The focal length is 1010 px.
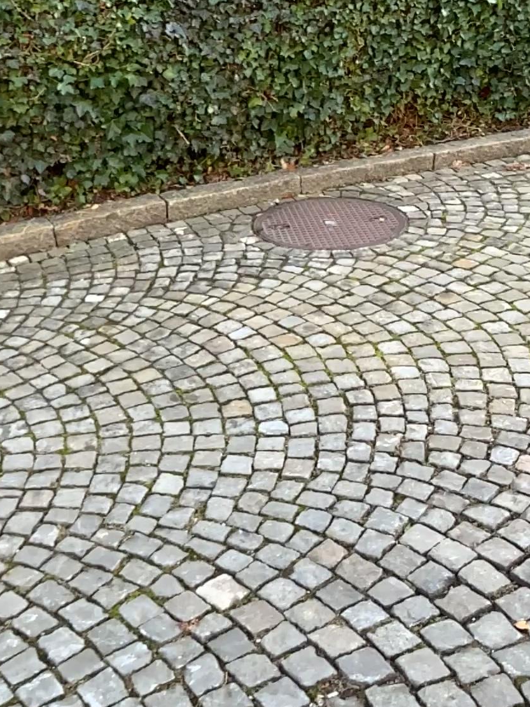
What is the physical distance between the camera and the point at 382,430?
10.6ft

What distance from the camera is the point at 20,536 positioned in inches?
111

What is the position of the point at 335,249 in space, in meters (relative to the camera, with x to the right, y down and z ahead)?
(0.32, -0.47, 4.57)

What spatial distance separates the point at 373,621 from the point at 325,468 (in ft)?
2.13

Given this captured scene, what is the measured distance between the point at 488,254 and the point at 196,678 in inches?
106

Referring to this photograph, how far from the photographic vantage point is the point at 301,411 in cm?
335

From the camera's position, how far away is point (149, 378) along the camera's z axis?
3.61 meters

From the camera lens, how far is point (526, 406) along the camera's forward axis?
3311mm

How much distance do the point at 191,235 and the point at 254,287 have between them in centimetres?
70

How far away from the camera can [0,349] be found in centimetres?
387

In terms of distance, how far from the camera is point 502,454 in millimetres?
3071

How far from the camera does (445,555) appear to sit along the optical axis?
2.69m

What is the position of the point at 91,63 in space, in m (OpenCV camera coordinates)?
(-0.84, -1.41, 4.80)

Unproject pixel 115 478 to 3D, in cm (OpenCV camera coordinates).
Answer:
(-45, 37, 306)

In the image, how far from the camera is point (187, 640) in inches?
95.8
